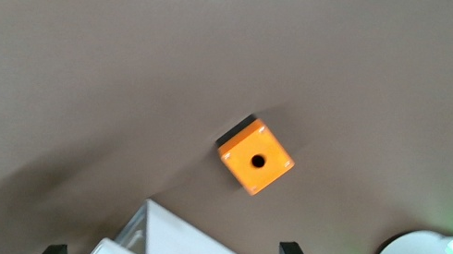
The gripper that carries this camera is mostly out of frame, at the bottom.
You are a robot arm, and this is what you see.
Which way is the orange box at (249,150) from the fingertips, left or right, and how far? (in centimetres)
right: 8.5
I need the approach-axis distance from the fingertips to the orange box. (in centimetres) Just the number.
32.4
